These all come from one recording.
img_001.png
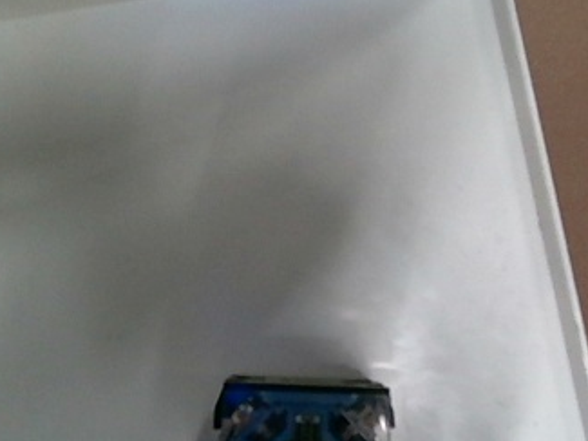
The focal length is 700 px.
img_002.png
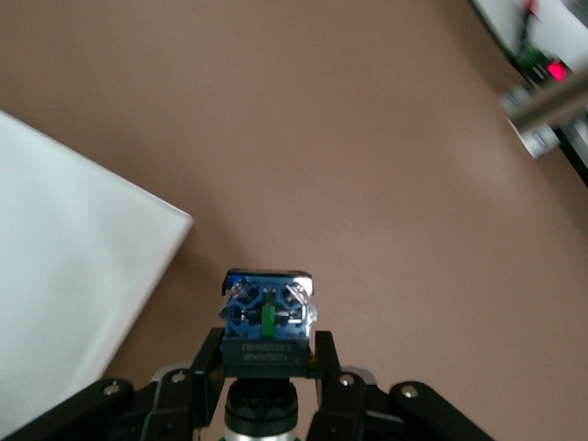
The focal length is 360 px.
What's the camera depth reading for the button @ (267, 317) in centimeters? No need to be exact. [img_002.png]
14 centimetres.
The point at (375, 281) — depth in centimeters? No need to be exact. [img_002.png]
39 centimetres.
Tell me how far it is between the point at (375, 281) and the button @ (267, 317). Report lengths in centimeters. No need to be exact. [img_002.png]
27 centimetres.
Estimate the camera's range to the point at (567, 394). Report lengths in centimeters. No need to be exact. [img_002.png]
39 centimetres.
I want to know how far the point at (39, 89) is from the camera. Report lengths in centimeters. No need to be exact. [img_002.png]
39 centimetres.
